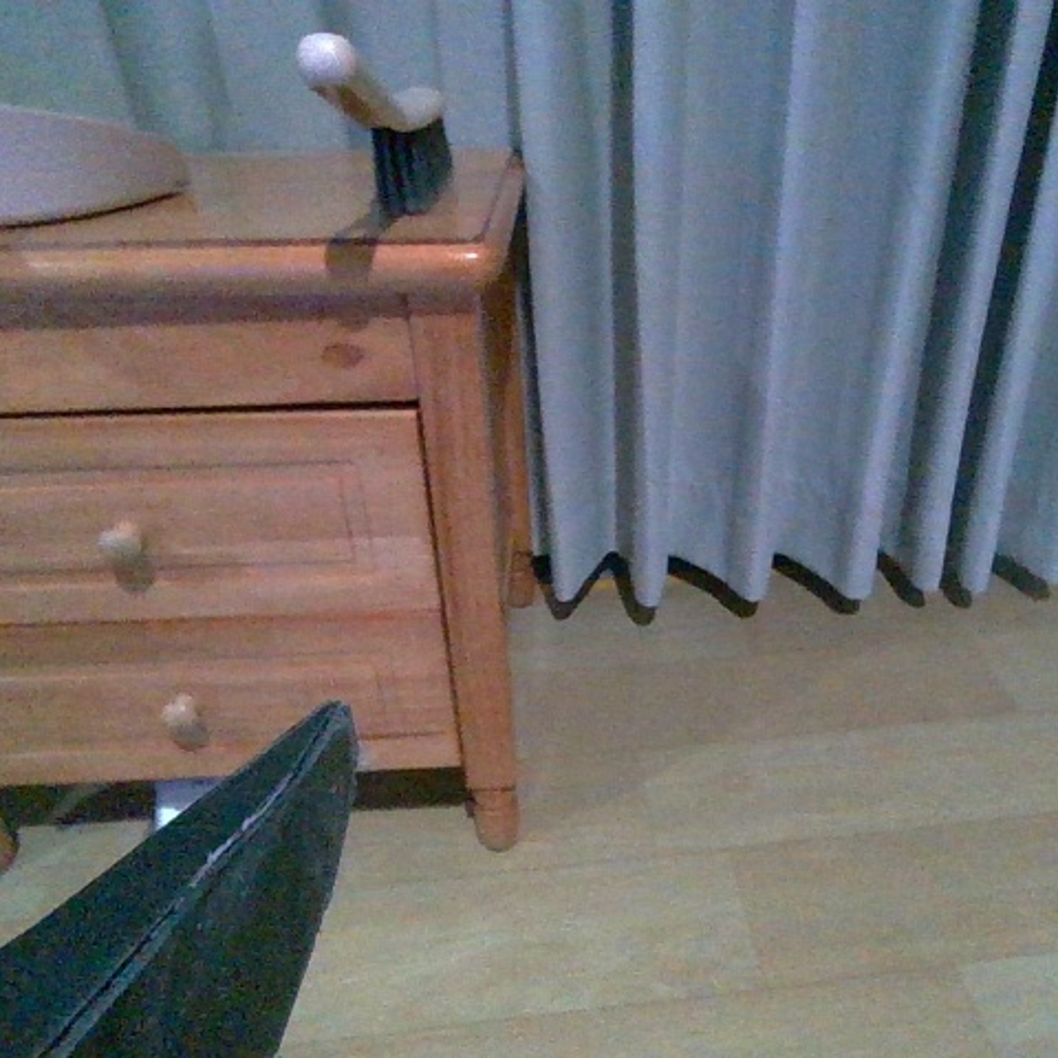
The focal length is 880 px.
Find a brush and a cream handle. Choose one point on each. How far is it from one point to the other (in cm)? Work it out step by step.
Brush: pixel (406, 133), depth ≈ 56.5 cm
Cream handle: pixel (181, 717), depth ≈ 59.2 cm
Difference in the image plane ≈ 41.6 cm
Depth difference = 59.2 - 56.5 = 2.7 cm
Total distance = sqrt(difference in the image plane^2 + depth difference^2) = sqrt(41.6^2 + 2.7^2) = 41.7 cm
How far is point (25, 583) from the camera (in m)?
0.568
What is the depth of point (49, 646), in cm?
59.4
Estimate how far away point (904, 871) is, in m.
0.761
